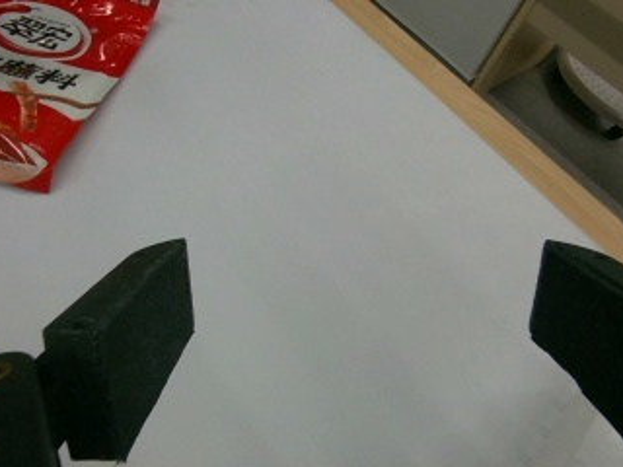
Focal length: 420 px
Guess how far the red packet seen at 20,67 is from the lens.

31.9 centimetres

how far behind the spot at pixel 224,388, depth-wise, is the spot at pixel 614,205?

114.6 centimetres

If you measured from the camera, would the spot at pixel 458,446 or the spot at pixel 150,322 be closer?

the spot at pixel 150,322

